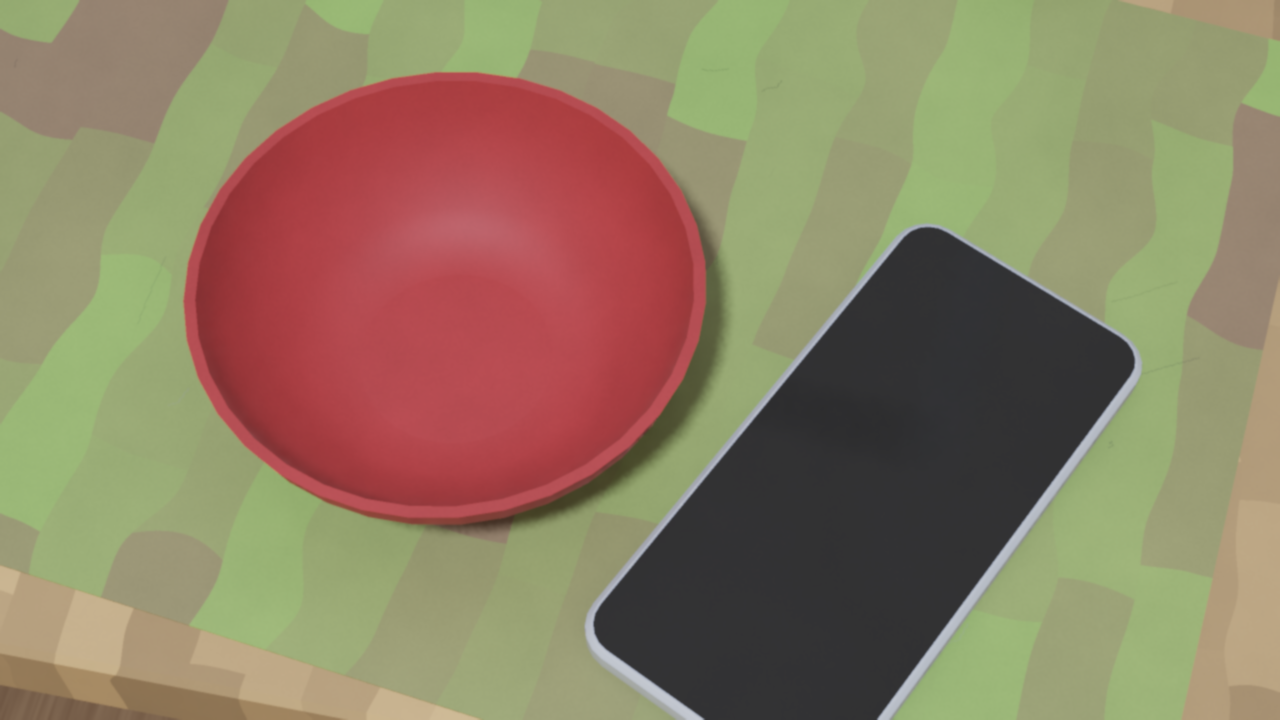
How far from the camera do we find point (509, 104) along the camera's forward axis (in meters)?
0.590

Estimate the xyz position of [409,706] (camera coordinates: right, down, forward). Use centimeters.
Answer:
(-5.7, 8.6, 54.6)

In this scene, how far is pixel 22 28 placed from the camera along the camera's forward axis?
0.648m

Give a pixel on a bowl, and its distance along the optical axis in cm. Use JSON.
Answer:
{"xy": [445, 297], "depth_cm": 59.8}

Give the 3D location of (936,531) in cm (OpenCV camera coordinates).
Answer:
(7.6, 4.4, 55.9)

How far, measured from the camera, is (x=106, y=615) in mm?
557

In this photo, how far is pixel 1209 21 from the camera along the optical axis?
2.135 ft

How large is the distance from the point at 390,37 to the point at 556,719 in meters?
0.218

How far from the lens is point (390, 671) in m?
0.549

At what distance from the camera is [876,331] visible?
1.930 feet

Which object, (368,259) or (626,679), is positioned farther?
(368,259)

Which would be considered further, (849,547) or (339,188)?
(339,188)

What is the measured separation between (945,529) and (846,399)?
44 mm

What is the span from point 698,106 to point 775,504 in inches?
5.23

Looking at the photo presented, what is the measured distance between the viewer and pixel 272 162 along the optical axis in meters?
0.578

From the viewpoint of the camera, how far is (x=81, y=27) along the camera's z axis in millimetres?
649

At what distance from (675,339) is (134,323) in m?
0.152
